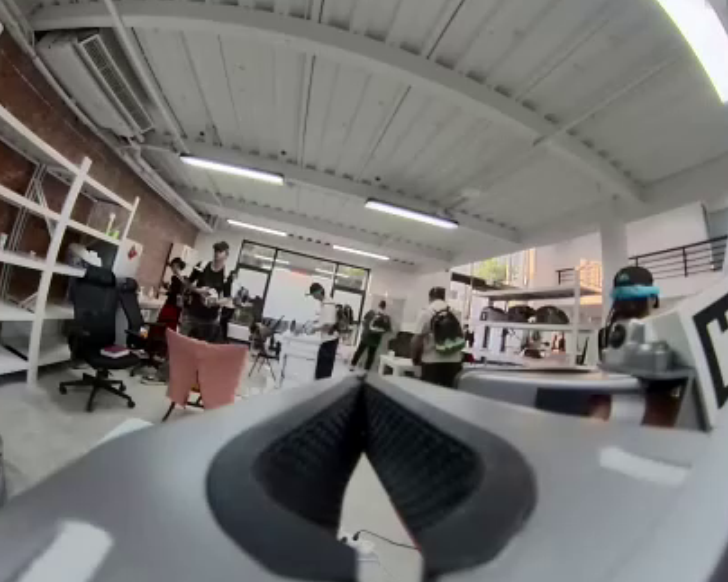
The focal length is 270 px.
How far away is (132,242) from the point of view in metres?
2.74

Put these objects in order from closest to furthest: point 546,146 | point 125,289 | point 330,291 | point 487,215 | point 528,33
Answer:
point 528,33
point 546,146
point 125,289
point 487,215
point 330,291

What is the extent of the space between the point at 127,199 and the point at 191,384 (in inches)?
125.59

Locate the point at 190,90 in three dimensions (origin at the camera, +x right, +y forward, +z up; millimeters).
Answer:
(-1650, 1858, 1837)

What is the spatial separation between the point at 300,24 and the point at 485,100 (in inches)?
50.88

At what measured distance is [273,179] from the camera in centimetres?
273.7

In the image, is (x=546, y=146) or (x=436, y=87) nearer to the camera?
(x=436, y=87)

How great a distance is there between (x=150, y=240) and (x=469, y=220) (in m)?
5.35

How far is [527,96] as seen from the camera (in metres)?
1.49

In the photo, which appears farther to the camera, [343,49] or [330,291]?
[330,291]

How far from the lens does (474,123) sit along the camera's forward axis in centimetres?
191.8

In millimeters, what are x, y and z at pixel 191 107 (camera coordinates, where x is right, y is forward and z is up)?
(-1775, 2096, 1835)

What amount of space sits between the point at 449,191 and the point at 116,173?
4437 millimetres

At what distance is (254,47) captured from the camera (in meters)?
1.40

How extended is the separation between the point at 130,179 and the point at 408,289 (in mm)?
5061

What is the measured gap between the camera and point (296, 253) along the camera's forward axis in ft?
15.97

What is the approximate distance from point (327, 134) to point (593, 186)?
9.602ft

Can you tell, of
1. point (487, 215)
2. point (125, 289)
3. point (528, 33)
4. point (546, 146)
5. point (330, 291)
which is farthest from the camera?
point (330, 291)

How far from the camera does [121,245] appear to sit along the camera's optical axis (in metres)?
2.50

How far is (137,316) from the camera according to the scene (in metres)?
2.81

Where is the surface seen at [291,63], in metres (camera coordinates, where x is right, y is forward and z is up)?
(-0.540, 1.559, 1.673)

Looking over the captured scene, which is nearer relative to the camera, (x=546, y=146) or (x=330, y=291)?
(x=546, y=146)

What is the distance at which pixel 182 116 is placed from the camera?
224.5 cm
